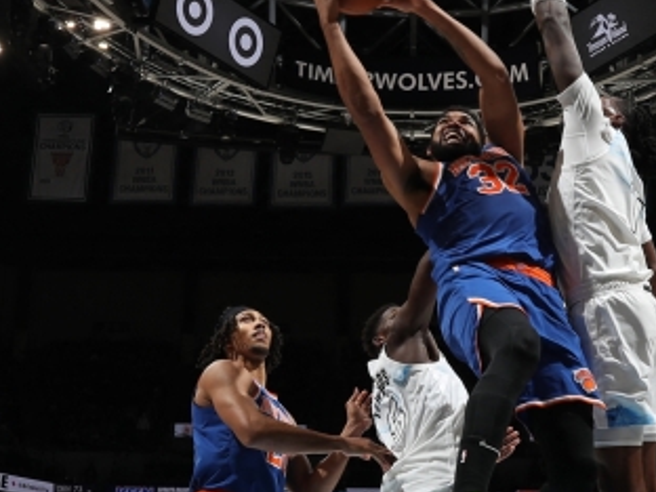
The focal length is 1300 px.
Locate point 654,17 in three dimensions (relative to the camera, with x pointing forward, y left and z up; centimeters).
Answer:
(1388, -354, 247)

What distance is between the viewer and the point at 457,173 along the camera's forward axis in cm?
427

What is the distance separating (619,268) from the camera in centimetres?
443

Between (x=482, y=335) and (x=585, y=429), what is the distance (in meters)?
0.44

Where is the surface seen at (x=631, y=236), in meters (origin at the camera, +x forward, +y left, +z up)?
(4.53, -1.08, 0.04)

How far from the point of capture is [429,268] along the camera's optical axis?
14.9 ft

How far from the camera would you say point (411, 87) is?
52.5 feet

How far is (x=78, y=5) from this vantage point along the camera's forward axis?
15779mm

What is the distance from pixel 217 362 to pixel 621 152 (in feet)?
6.16

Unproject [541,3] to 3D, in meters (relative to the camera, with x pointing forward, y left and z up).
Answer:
(4.67, -0.77, 0.87)

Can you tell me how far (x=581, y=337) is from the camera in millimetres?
4345

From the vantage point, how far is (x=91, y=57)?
1674 centimetres

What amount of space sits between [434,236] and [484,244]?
0.19m

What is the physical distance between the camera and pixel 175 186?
74.1 feet

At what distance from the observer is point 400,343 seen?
4.88 m

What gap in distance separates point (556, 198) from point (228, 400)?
151cm
